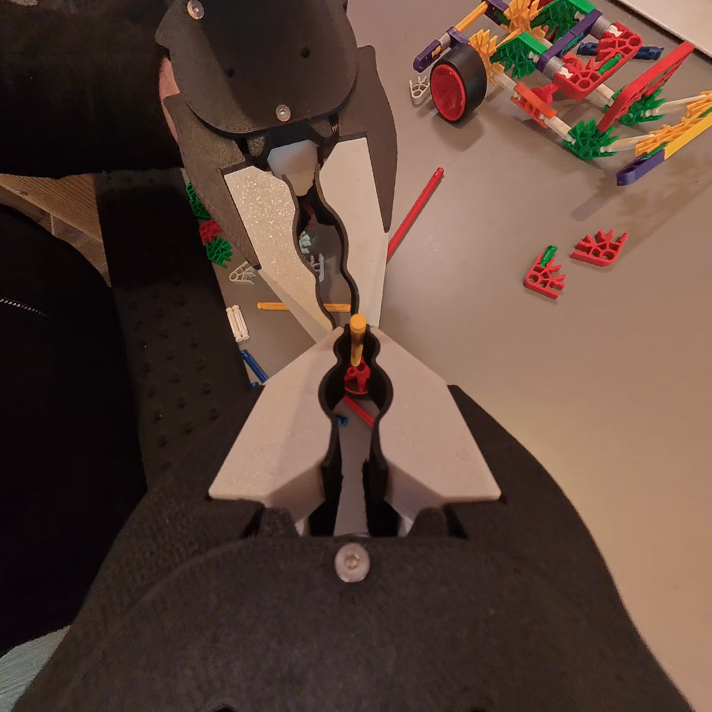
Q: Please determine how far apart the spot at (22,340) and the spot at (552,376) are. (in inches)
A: 13.4 inches.
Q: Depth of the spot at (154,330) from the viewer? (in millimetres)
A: 259 millimetres.
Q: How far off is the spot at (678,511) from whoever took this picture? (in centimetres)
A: 15.8 centimetres.
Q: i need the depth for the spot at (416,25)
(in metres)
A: 0.289 metres.
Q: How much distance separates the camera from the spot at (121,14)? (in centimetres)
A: 38.4 centimetres.
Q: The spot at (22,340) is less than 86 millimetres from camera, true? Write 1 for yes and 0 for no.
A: 0
